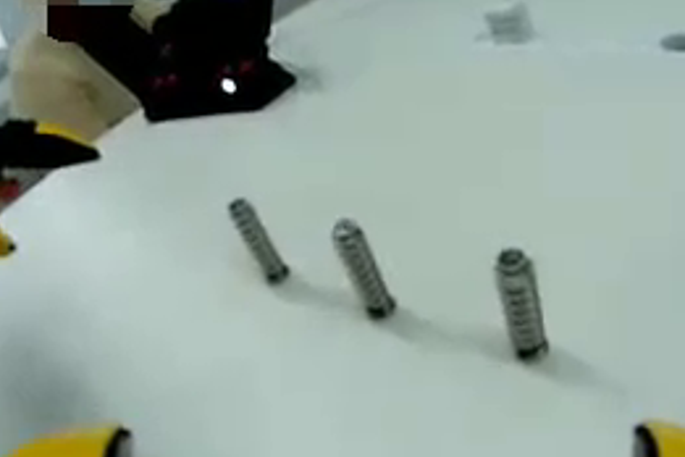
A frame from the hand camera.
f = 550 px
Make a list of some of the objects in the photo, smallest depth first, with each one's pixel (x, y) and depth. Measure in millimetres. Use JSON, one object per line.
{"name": "metal spring", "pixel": [513, 271], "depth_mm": 199}
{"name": "metal spring", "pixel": [350, 242], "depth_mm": 252}
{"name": "metal spring", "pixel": [242, 214], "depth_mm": 303}

